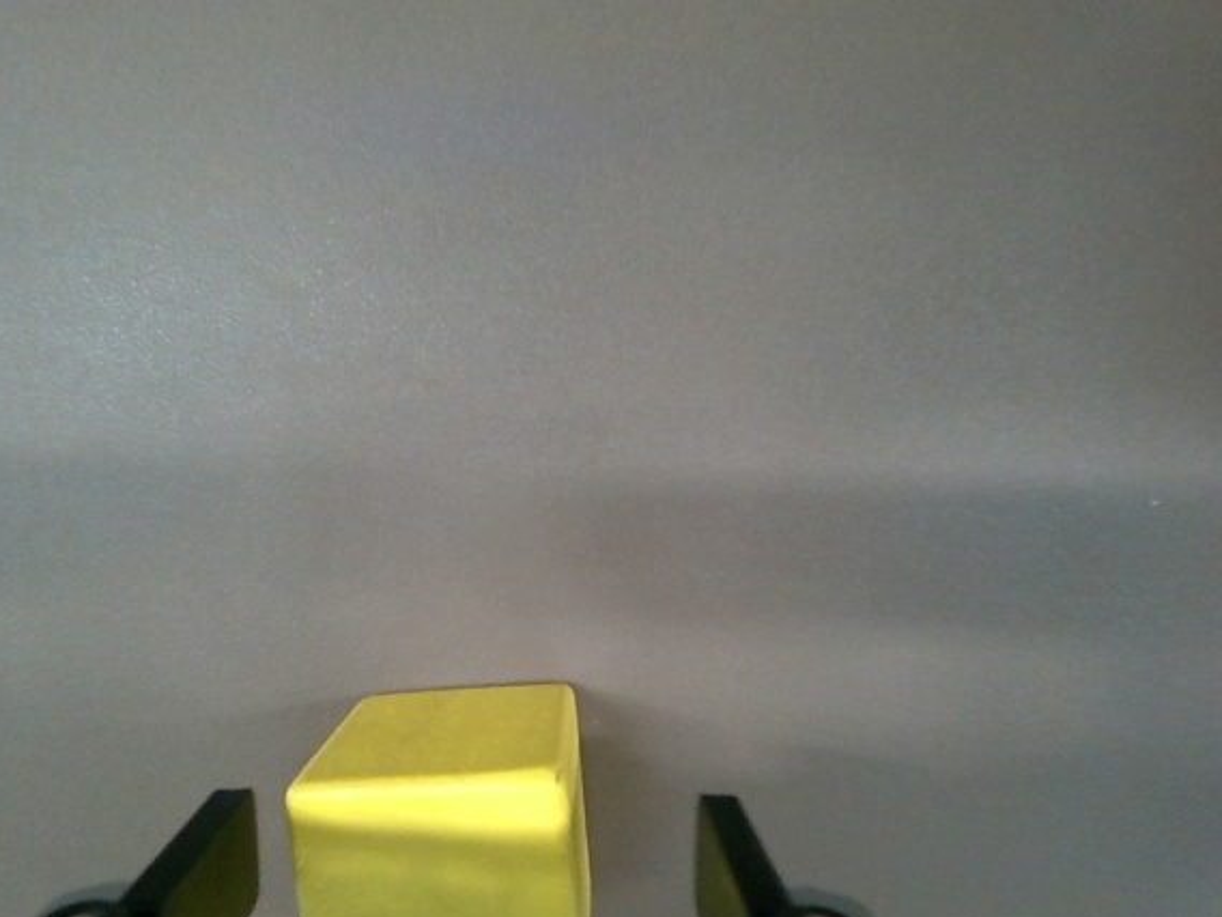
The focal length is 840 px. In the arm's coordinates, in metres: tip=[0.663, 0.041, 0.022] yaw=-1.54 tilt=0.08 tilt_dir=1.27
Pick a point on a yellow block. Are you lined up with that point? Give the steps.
Yellow block: at (446, 862)
Where the gripper would land: (484, 823)
Error right in the picture ~ -0.003 m
Error up in the picture ~ 0.003 m
Picture right, in the arm's axes = (cos(yaw), sin(yaw)) = (cos(-1.54), sin(-1.54)) = (0.031, -1.000)
Picture up, in the arm's axes = (-sin(yaw), cos(yaw)) = (1.000, 0.031)
Move = error right * picture right + error up * picture up = -0.003 * (0.031, -1.000) + 0.003 * (1.000, 0.031) = (0.003, 0.003) m
Target = tip + move = (0.663, 0.041) + (0.003, 0.003) = (0.666, 0.044) m
Distance to move = sqrt(0.003**2 + 0.003**2) = 0.004 m
Lined up (within 0.02 m)? 0.004 < 0.02, so yes
